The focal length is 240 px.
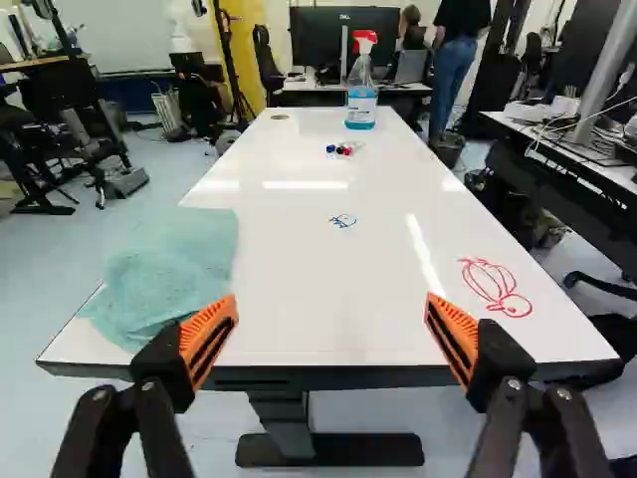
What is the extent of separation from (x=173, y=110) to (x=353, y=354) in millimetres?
4026

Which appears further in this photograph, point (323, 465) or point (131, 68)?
point (131, 68)

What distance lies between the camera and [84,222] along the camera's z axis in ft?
5.810

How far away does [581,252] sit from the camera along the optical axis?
4.896 ft

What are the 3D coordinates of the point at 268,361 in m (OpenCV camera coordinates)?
(-0.055, 0.105, 0.218)

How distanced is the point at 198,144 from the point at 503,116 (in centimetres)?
336.9

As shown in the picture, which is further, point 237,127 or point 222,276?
point 237,127

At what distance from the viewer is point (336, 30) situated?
5.047 feet

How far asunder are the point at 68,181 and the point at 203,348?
3.407m

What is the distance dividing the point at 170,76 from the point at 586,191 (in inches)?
185.54

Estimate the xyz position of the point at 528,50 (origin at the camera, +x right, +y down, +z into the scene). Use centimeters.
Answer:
(325.6, -321.2, 372.6)

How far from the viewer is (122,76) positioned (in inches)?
134.97

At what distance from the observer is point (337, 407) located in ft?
2.777

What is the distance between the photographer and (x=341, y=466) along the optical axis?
717 mm

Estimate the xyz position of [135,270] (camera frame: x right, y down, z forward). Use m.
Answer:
(-0.210, 0.025, 0.258)

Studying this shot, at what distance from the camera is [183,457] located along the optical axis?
0.264ft

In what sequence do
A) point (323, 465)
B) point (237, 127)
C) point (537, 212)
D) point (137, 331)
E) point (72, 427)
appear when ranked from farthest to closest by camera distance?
point (237, 127), point (537, 212), point (323, 465), point (137, 331), point (72, 427)

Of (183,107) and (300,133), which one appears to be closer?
(300,133)

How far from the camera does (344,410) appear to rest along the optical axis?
84.0 cm

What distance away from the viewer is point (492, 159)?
1.053 meters

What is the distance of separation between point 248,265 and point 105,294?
5.94 inches

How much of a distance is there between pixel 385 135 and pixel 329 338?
718 mm

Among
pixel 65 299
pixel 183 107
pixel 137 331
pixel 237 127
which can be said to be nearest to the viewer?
pixel 137 331
